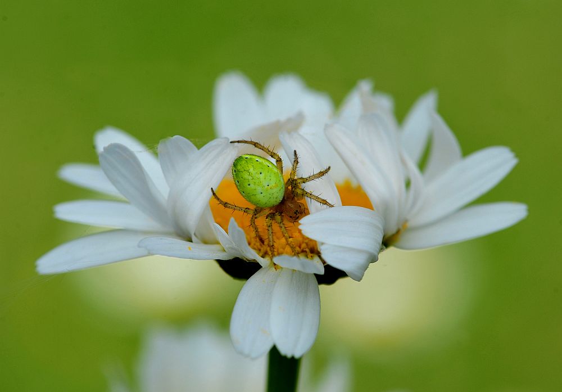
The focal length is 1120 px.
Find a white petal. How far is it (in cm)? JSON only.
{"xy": [463, 225], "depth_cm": 10.2}
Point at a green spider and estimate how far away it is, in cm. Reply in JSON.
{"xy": [270, 192], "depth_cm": 9.9}
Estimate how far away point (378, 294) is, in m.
0.15
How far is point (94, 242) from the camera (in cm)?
10.0
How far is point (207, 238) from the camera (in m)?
0.10
